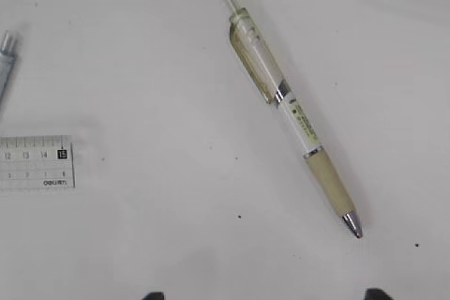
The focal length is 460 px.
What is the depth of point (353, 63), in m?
0.251
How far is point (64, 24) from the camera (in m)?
0.253
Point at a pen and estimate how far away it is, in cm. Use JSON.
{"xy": [251, 49], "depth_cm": 24.1}
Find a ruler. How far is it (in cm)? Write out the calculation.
Location: (31, 163)
Endpoints: (17, 137), (19, 191)
Span in the image = sqrt((19 - 17)**2 + (191 - 137)**2) = 54 px
True span ~ 2.9 cm
Depth = focal length * true span / span in the image = 460 * 2.9 / 54 = 24.7 cm
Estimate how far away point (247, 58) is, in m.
0.244
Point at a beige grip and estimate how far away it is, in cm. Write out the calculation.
Location: (321, 164)
Endpoints: (315, 154), (346, 214)
Span in the image = sqrt((346 - 315)**2 + (214 - 154)**2) = 68 px
True span ~ 3.7 cm
Depth = focal length * true span / span in the image = 460 * 3.7 / 68 = 25.0 cm
